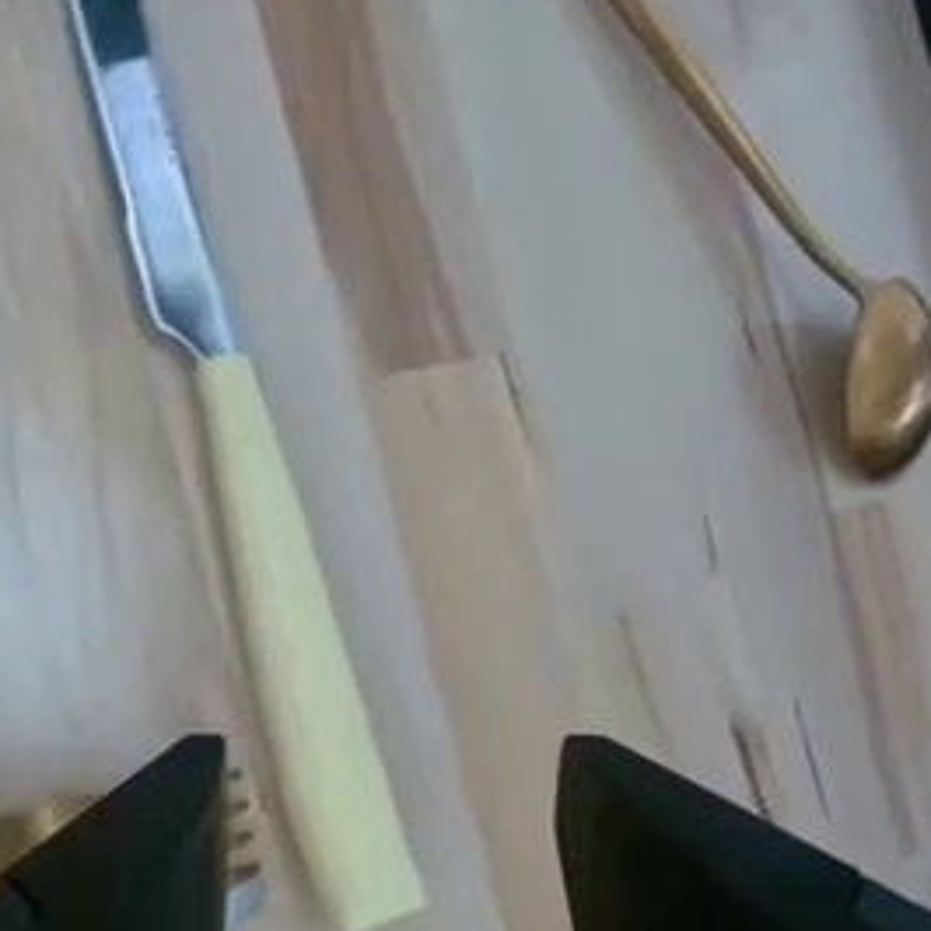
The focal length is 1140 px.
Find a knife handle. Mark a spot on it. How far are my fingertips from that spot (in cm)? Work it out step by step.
Where the fingertips would meet: at (410, 782), depth: about 10.9 cm
Knife handle: at (334, 789), depth: about 22.1 cm
Ahead = object depth - fingertip depth = 22.1 - 10.9 = 11.2 cm
Right of the fingertips: about -0.4 cm
Down from the fingertips: about 2.0 cm
Straight-line distance = sqrt(ahead^2 + right^2 + down^2) = sqrt(11.2^2 + (-0.4)^2 + 2.0^2) = 11.4 cm
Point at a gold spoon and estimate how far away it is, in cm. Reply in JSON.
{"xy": [894, 369], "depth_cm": 29.4}
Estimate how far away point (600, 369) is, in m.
0.268
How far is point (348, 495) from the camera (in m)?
0.232
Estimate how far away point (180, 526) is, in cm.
21.5
